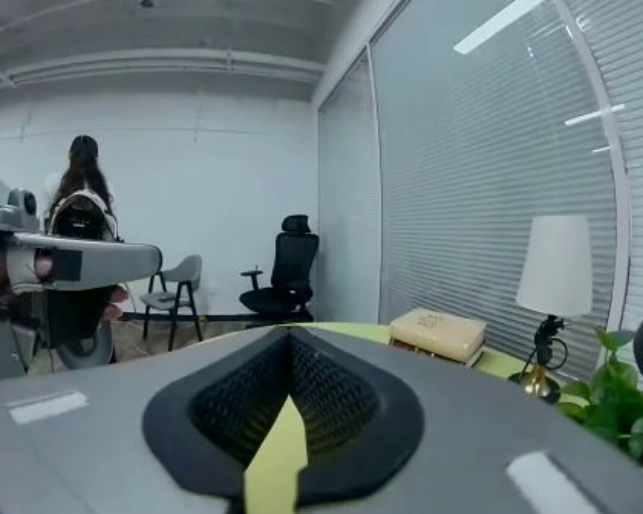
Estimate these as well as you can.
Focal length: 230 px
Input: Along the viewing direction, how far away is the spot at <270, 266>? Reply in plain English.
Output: Looking through the camera, the spot at <270, 266> is about 251 cm away.
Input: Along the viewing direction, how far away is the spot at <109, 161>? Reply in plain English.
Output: Looking through the camera, the spot at <109, 161> is about 175 cm away.
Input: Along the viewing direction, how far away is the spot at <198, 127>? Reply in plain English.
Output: Looking through the camera, the spot at <198, 127> is about 204 cm away.
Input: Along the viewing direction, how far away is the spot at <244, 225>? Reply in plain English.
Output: Looking through the camera, the spot at <244, 225> is about 235 cm away.
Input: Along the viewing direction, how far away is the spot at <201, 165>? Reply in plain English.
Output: Looking through the camera, the spot at <201, 165> is about 212 cm away.
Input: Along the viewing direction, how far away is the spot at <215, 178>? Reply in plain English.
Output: Looking through the camera, the spot at <215, 178> is about 219 cm away.
